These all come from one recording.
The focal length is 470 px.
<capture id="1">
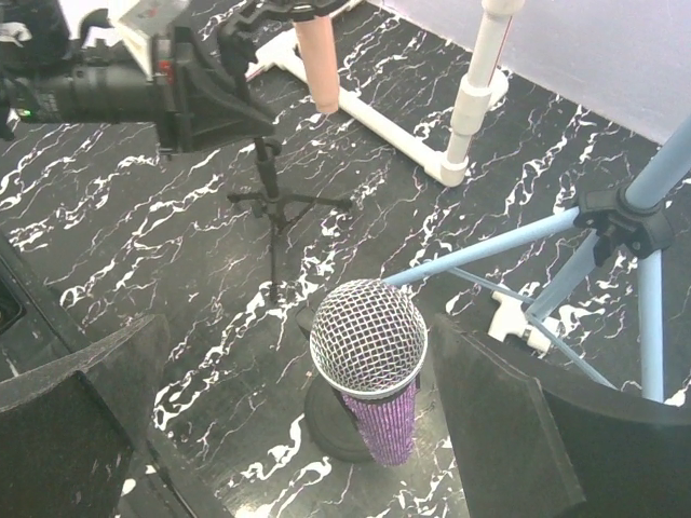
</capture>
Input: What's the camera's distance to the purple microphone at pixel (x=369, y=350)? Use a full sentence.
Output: The range from the camera to the purple microphone at pixel (x=369, y=350) is 18.5 cm.
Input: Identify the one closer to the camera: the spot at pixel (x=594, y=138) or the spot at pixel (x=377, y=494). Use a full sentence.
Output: Checking the spot at pixel (x=594, y=138) against the spot at pixel (x=377, y=494), the one with less depth is the spot at pixel (x=377, y=494).
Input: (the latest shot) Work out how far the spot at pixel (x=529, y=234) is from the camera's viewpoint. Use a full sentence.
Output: The camera is separated from the spot at pixel (x=529, y=234) by 37.2 cm.
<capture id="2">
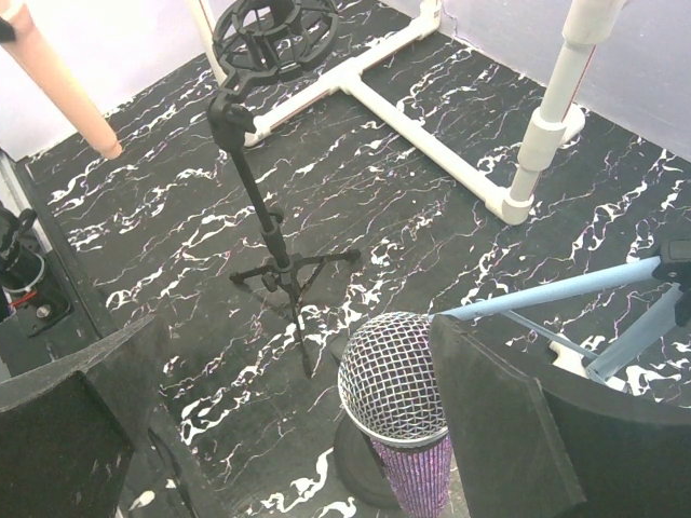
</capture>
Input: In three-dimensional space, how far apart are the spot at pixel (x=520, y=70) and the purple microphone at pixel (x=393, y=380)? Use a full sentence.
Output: Going straight from the spot at pixel (x=520, y=70) to the purple microphone at pixel (x=393, y=380) covers 72.0 cm.
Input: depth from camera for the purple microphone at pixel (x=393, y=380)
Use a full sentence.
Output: The distance between the lens and the purple microphone at pixel (x=393, y=380) is 17.2 cm.
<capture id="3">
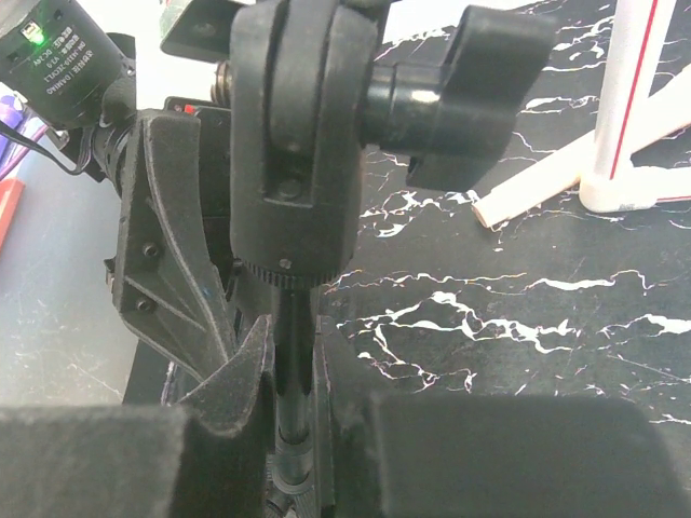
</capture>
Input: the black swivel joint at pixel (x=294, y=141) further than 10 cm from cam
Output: no
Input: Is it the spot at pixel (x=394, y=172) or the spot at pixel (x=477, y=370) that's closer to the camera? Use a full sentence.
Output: Looking at the spot at pixel (x=394, y=172) and the spot at pixel (x=477, y=370), the camera sits closer to the spot at pixel (x=477, y=370).
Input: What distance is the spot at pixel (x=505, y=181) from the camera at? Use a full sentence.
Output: The spot at pixel (x=505, y=181) is at a depth of 42.4 cm.
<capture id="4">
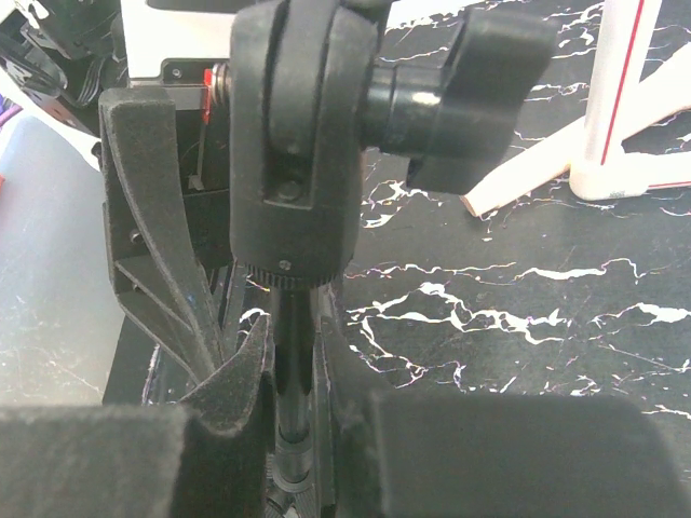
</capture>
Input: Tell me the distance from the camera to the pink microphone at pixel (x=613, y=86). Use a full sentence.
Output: The picture puts the pink microphone at pixel (x=613, y=86) at a depth of 29.1 cm.
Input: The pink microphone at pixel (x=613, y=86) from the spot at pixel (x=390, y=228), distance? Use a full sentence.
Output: Measured in 3D, the distance from the pink microphone at pixel (x=613, y=86) to the spot at pixel (x=390, y=228) is 20.9 cm.
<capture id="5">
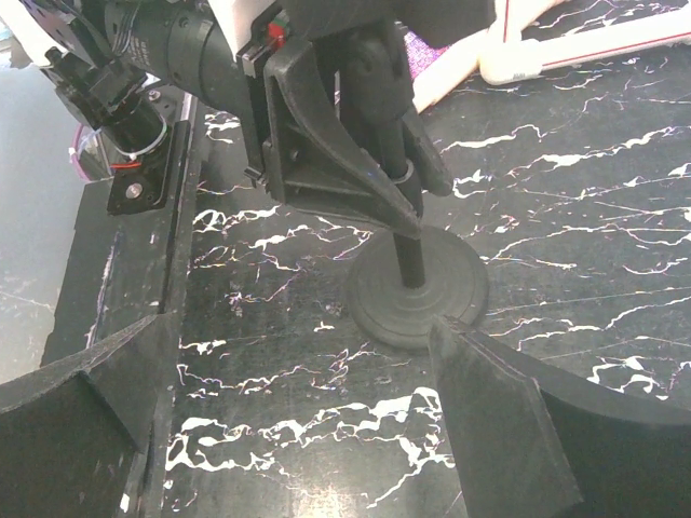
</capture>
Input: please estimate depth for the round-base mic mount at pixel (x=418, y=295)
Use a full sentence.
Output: Relative to the camera, the round-base mic mount at pixel (x=418, y=295) sits at a depth of 37.0 cm.
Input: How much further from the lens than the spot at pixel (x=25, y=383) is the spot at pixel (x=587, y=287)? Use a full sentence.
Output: With the spot at pixel (x=25, y=383) set to zero depth, the spot at pixel (x=587, y=287) sits at 27.1 cm.
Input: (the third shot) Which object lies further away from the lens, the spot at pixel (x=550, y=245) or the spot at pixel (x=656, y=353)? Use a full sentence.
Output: Of the spot at pixel (x=550, y=245) and the spot at pixel (x=656, y=353), the camera is farther from the spot at pixel (x=550, y=245).
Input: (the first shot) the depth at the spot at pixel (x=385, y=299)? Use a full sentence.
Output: The estimated depth of the spot at pixel (x=385, y=299) from the camera is 19.5 cm.
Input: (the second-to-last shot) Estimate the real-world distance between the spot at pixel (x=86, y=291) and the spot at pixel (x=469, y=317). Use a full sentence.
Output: The spot at pixel (x=469, y=317) lies at a distance from the spot at pixel (x=86, y=291) of about 43.5 cm.
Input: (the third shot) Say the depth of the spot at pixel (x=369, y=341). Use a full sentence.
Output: Looking through the camera, the spot at pixel (x=369, y=341) is about 42.3 cm away.
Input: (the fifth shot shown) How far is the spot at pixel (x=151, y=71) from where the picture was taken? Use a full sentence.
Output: From where the picture was taken, the spot at pixel (x=151, y=71) is about 25.7 cm away.
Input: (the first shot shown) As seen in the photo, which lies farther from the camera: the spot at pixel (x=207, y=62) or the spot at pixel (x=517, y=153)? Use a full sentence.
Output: Between the spot at pixel (x=517, y=153) and the spot at pixel (x=207, y=62), the one that lies farther from the camera is the spot at pixel (x=517, y=153).
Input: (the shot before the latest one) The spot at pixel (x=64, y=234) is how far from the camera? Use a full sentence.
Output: The distance between the lens and the spot at pixel (x=64, y=234) is 59.7 cm.
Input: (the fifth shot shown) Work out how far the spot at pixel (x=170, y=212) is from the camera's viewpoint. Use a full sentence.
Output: The spot at pixel (x=170, y=212) is at a depth of 48.2 cm.
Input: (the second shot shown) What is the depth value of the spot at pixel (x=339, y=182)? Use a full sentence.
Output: From the look of it, the spot at pixel (x=339, y=182) is 67.9 cm from the camera.
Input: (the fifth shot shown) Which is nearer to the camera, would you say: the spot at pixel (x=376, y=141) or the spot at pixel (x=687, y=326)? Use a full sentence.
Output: From the camera's viewpoint, the closer of the spot at pixel (x=376, y=141) and the spot at pixel (x=687, y=326) is the spot at pixel (x=376, y=141).
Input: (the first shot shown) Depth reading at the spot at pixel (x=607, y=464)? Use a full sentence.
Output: The camera sees the spot at pixel (x=607, y=464) at a depth of 6.6 cm.
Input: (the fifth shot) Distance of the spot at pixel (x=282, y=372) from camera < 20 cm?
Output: no
